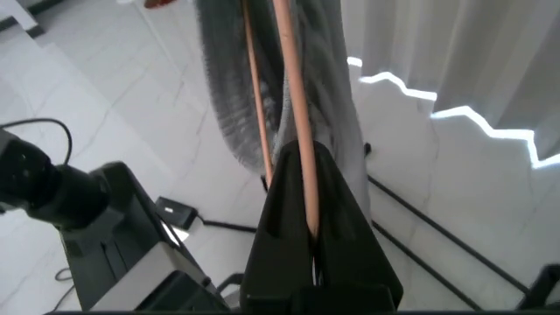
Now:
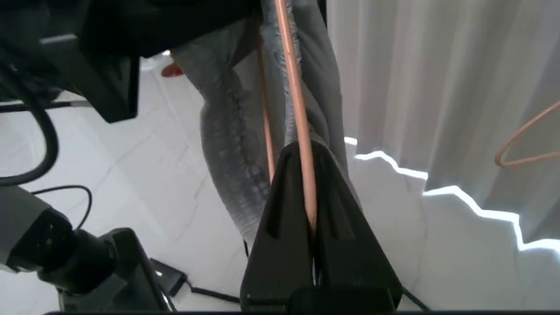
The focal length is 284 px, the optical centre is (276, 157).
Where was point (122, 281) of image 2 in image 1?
[119, 214]
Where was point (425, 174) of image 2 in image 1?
[434, 95]
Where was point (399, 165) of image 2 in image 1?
[407, 87]
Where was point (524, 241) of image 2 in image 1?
[539, 159]
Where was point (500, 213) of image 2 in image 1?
[514, 131]
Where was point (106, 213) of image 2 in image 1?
[110, 157]
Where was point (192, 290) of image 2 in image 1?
[204, 222]
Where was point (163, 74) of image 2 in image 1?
[146, 6]
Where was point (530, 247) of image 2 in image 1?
[545, 163]
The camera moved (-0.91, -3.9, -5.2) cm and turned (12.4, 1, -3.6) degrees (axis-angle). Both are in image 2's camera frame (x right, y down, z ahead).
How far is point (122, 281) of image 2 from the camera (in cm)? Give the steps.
In image 1: (119, 214)
Lens distortion: small
Without the rotation = (119, 214) rotated by (-12.4, -1, 3.6) degrees = (96, 272)
Parallax in x = 96 - 122 = -26 px
Pixels from centre = 96 - 276 = -180 px
Depth = (focal length * move right - pixels from centre * move ahead) / parallax = (284 * (-0.91) - (-180) * (-5.2)) / (-26) = (-258.44 - 936) / (-26) = -1194.44 / (-26) = 45.9 cm
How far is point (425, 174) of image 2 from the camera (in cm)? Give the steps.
In image 1: (434, 95)
Lens distortion: small
Without the rotation = (434, 95) rotated by (-12.4, -1, 3.6) degrees = (426, 167)
Parallax in y = 167 - 174 = -7 px, too small to triangulate
Estimated depth: about 140.4 cm
